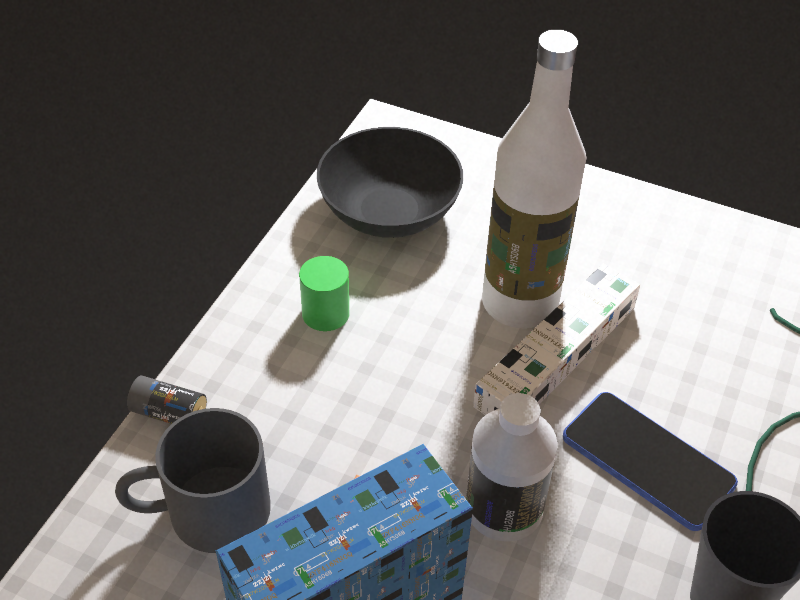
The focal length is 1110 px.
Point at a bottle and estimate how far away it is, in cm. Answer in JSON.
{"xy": [535, 195], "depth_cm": 93.6}
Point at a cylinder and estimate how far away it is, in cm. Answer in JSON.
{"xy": [324, 293], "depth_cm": 101.7}
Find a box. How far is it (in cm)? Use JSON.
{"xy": [560, 340], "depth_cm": 100.9}
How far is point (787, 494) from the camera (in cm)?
94.6
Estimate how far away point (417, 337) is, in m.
1.055
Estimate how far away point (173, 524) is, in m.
0.902
